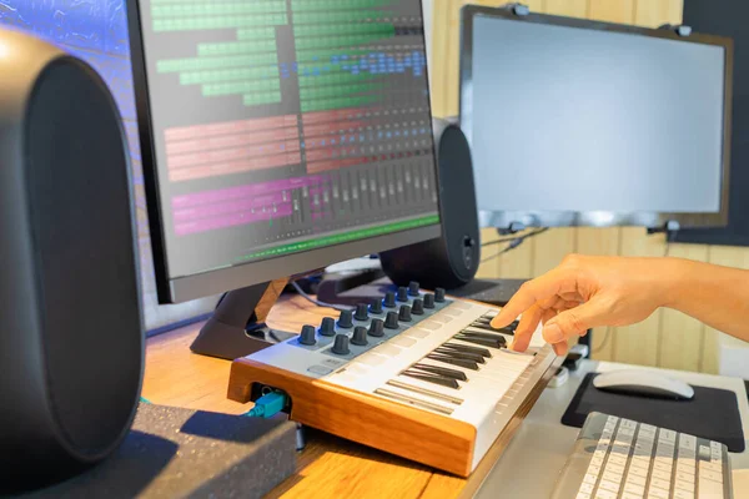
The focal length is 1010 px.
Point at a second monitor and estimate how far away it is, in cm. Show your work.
Pixel: (593, 121)
Endpoints: (461, 91), (728, 151)
Apparent size = √((728 − 461)² + (151 − 91)²) = 274 px
True size ≈ 47.7 cm
Distance = focal length × true size ÷ apparent size = 1010 × 47.7 ÷ 274 = 175.8 cm
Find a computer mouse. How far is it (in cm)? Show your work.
Pixel: (643, 384)
Endpoints: (593, 378), (693, 391)
Apparent size = √((693 − 593)² + (391 − 378)²) = 101 px
True size ≈ 12.2 cm
Distance = focal length × true size ÷ apparent size = 1010 × 12.2 ÷ 101 = 122.0 cm
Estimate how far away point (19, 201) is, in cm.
75.3
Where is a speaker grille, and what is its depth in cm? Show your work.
Pixel: (85, 256)
Endpoints: (66, 58), (100, 454)
Apparent size = √((100 − 66)² + (454 − 58)²) = 397 px
True size ≈ 31.5 cm
Distance = focal length × true size ÷ apparent size = 1010 × 31.5 ÷ 397 = 80.1 cm
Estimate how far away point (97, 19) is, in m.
1.143
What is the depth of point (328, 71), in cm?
111.3
